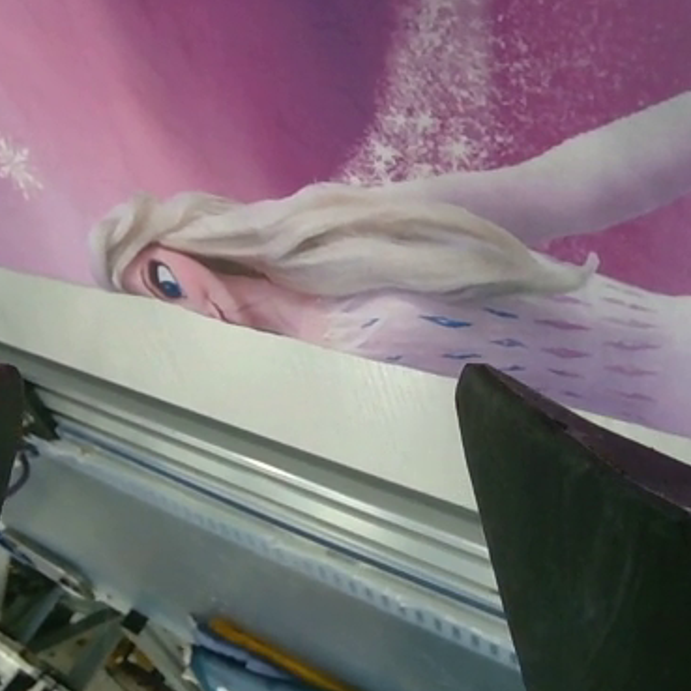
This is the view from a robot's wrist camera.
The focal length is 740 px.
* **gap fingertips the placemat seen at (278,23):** 9.4cm.
